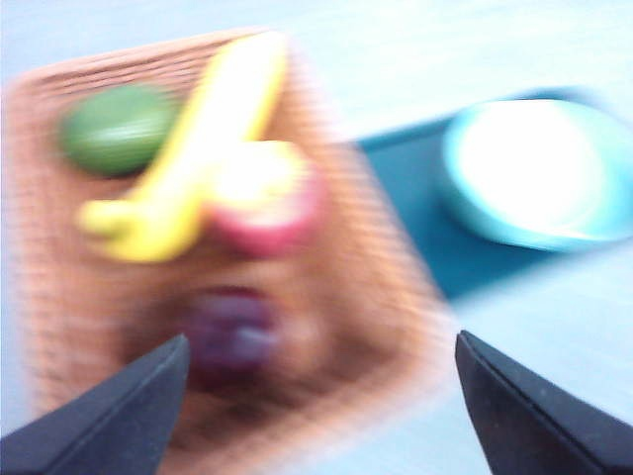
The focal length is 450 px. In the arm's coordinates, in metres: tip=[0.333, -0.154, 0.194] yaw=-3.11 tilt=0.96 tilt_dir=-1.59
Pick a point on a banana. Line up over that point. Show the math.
Banana: at (152, 225)
Spot straight below the gripper: (307, 436)
Offset right in the image: about -0.093 m
Offset up in the image: about 0.110 m
Image right, in the arm's axes = (cos(yaw), sin(yaw)) = (cos(-3.11), sin(-3.11)) = (-1.000, -0.032)
Image up, in the arm's axes = (-sin(yaw), cos(yaw)) = (0.032, -1.000)
Move = offset right * image right + offset up * image up = -0.093 * (-1.000, -0.032) + 0.110 * (0.032, -1.000) = (0.097, -0.107) m
Goal = tip + move = (0.333, -0.154) + (0.097, -0.107) = (0.430, -0.261) m
Length of the move = sqrt(0.097^2 + (-0.107)^2) = 0.144 m
Already lined up (within 0.02 m)? 0.144 >= 0.02, so no
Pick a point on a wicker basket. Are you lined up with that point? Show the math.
Wicker basket: at (366, 327)
Spot straight below the gripper: (307, 436)
Offset right in the image: about 0.036 m
Offset up in the image: about 0.067 m
Image right, in the arm's axes = (cos(yaw), sin(yaw)) = (cos(-3.11), sin(-3.11)) = (-1.000, -0.032)
Image up, in the arm's axes = (-sin(yaw), cos(yaw)) = (0.032, -1.000)
Move = offset right * image right + offset up * image up = 0.036 * (-1.000, -0.032) + 0.067 * (0.032, -1.000) = (-0.034, -0.068) m
Goal = tip + move = (0.333, -0.154) + (-0.034, -0.068) = (0.299, -0.222) m
Length of the move = sqrt((-0.034)^2 + (-0.068)^2) = 0.076 m
Lined up (within 0.02 m)? 0.076 >= 0.02, so no
